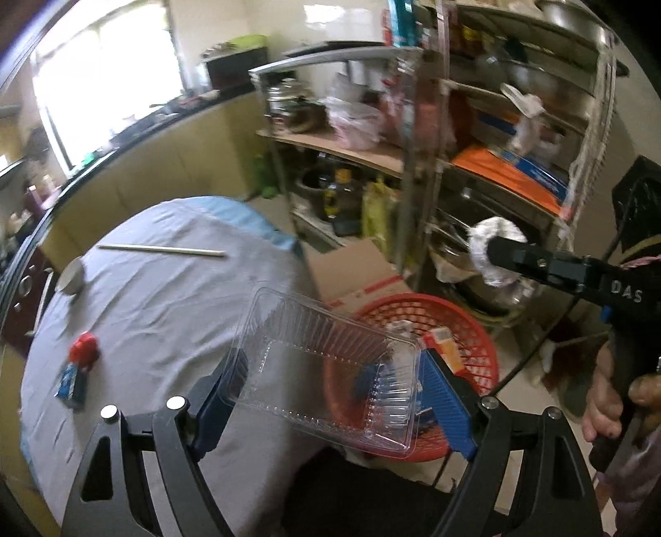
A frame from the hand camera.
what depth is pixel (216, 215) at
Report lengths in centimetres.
About 48.6 cm
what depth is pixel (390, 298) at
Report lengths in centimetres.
About 37.3 cm
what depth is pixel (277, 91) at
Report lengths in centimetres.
About 100.2 cm
